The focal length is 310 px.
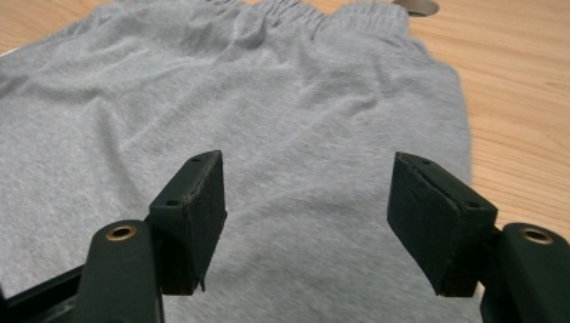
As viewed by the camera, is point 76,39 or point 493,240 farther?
point 76,39

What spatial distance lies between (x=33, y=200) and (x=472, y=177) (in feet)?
0.913

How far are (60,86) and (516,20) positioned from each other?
0.430 m

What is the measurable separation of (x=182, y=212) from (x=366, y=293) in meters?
0.112

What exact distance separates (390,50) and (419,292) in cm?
17.7

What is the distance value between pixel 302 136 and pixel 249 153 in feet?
0.125

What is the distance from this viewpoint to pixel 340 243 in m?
0.164

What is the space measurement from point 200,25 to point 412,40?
0.607 ft

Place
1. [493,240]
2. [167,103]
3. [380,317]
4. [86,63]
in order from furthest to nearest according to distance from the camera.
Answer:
[86,63] → [167,103] → [380,317] → [493,240]

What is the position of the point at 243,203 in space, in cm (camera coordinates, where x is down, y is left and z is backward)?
(2.5, 2.5, -18.4)

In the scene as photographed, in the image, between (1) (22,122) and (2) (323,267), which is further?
(1) (22,122)

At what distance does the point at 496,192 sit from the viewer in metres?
0.186

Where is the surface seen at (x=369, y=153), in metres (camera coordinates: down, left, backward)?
(-0.005, -0.053, -0.197)

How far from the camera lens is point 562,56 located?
0.872 ft

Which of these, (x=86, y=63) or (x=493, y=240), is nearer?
(x=493, y=240)

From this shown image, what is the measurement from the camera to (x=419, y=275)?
15.1cm

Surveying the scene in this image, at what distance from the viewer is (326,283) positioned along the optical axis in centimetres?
15.2

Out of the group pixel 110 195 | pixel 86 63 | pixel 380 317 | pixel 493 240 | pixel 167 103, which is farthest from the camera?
pixel 86 63

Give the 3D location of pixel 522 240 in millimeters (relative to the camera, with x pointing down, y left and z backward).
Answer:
(17, -50, -66)

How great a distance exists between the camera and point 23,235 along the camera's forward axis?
0.597 ft

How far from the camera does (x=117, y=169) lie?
0.207 m

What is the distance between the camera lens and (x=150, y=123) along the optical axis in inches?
9.14

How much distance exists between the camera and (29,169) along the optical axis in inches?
8.46
